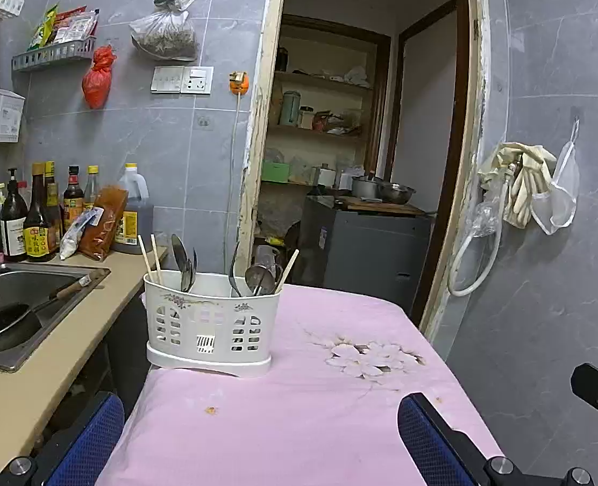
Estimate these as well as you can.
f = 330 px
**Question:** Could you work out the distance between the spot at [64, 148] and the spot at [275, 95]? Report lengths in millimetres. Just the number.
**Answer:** 1560

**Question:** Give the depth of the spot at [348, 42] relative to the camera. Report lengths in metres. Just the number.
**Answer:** 2.037

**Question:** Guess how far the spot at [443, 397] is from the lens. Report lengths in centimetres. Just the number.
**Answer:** 43.9

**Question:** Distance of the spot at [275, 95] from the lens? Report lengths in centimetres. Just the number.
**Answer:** 209.1

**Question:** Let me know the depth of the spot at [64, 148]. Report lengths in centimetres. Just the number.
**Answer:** 80.2

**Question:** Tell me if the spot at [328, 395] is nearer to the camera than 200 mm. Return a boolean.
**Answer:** False

